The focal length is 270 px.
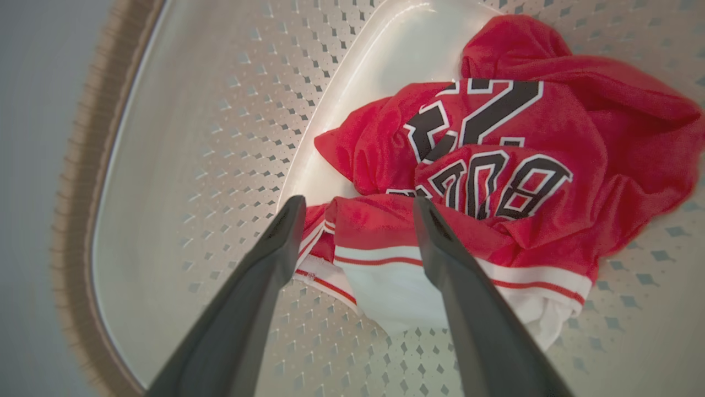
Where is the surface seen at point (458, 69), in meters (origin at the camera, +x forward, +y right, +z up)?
(0.211, 0.083, 0.094)

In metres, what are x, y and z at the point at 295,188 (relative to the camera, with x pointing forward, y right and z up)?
(0.218, -0.046, 0.001)

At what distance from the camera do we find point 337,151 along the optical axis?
0.205 metres

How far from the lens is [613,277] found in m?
0.144

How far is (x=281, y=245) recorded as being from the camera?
0.079m

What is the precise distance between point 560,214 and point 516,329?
0.132 m

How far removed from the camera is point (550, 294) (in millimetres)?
157

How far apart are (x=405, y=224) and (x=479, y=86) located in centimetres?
9.8

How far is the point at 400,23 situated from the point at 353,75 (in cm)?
5.5

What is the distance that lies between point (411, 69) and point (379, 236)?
14.2 centimetres

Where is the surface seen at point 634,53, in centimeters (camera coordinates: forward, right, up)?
(15.1, 16.9, 8.2)

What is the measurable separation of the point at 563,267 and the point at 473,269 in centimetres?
12.7

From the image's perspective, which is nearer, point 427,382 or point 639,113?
point 639,113

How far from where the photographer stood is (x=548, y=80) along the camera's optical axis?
0.161 metres

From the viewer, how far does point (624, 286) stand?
5.33 inches

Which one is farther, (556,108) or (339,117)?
(339,117)

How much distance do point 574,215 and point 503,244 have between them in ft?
0.137

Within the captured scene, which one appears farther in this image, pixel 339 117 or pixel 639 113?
pixel 339 117

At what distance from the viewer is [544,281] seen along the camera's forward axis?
6.29 inches

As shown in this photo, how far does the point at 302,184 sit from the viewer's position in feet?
0.738

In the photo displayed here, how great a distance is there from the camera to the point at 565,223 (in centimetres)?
15.2
